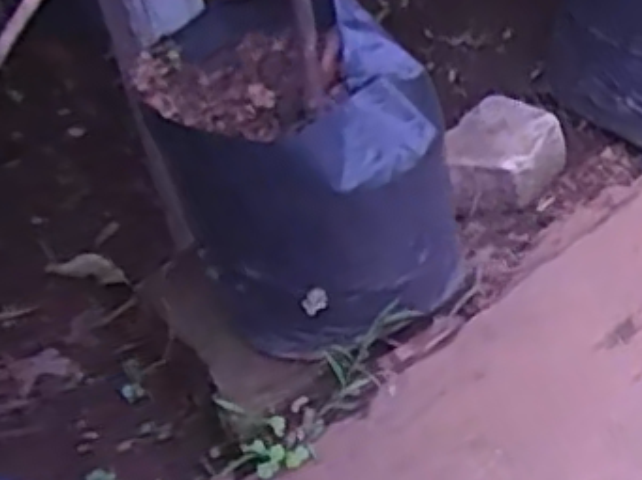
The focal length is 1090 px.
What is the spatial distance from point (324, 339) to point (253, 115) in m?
0.181

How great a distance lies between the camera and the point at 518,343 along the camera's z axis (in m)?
0.909

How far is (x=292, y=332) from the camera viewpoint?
83.6 cm

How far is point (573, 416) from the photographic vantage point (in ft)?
2.796

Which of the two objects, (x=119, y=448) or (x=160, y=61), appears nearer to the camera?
(x=160, y=61)

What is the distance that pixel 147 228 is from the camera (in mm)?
1135

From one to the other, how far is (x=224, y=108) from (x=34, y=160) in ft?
1.467

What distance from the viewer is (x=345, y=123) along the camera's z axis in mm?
755

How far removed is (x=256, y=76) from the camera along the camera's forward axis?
88.6 cm

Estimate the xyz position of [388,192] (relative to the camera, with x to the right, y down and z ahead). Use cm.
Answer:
(4.9, -3.4, 77.5)

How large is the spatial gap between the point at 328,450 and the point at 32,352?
1.078 feet

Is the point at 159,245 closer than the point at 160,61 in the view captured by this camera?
No

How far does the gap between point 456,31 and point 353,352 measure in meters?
0.598

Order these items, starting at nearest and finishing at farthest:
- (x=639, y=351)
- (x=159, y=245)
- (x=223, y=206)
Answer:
(x=223, y=206) → (x=639, y=351) → (x=159, y=245)

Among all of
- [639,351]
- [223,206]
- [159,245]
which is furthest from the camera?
[159,245]

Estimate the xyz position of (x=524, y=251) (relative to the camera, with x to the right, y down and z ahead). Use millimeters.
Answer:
(191, 11, 1008)

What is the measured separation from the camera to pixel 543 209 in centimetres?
106.3

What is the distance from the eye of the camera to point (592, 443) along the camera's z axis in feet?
2.729

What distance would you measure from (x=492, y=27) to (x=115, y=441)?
680 millimetres

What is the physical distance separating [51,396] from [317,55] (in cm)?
39.7

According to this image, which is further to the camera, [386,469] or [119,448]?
[119,448]

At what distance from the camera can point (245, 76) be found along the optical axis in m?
0.874

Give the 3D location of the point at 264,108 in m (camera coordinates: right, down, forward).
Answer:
(-0.043, -0.101, 0.840)
